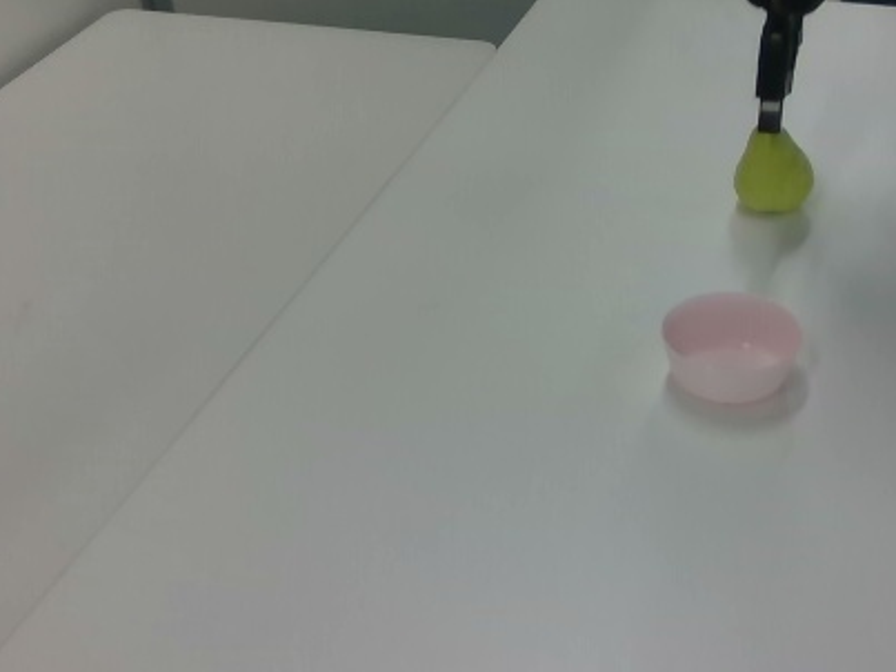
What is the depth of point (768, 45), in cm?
123.1
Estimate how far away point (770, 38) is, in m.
1.231
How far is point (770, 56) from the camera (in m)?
1.235
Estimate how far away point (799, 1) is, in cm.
123.5
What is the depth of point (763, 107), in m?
1.279
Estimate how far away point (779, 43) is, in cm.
122.8
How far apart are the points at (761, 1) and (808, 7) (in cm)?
4.3
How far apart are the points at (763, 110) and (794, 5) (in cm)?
10.0
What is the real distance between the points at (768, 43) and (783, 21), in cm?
3.3
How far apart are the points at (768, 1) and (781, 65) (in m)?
0.061
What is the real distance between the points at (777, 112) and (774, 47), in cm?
7.0
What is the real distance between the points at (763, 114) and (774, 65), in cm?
5.8
